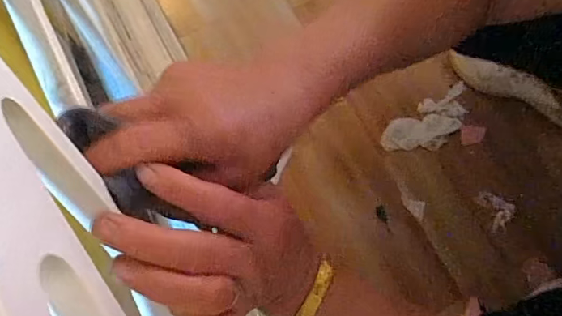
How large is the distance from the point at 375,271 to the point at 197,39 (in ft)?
1.593

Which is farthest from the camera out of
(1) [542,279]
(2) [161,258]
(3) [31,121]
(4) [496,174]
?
(4) [496,174]

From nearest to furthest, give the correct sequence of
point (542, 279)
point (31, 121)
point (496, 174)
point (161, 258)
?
1. point (31, 121)
2. point (161, 258)
3. point (542, 279)
4. point (496, 174)

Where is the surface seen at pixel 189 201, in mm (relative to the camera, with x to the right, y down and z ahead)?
(-48, 23, 242)

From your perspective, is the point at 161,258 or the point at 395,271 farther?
the point at 395,271

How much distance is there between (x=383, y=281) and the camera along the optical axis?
71.6 centimetres

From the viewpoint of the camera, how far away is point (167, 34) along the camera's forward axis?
77.8 cm

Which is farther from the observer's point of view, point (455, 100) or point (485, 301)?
point (455, 100)

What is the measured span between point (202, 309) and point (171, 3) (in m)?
0.694

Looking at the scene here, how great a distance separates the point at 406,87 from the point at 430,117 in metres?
0.080

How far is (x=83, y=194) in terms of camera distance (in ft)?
0.702

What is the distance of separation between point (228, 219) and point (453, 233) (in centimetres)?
58.3

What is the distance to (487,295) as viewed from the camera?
0.693 m

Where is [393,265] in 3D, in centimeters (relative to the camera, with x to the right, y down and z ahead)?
(17.9, 17.0, 73.0)

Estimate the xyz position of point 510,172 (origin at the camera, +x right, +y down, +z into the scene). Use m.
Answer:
(0.376, 0.023, 0.756)

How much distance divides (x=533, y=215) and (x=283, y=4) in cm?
54.4

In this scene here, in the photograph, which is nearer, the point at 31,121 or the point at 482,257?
the point at 31,121

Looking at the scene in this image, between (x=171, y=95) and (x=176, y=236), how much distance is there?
0.077m

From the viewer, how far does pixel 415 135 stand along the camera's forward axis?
30.07 inches

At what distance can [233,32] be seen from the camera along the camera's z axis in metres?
0.797

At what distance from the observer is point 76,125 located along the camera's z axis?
24.5 centimetres

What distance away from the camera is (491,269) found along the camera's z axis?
709mm

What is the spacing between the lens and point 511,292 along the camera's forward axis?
69.2 centimetres
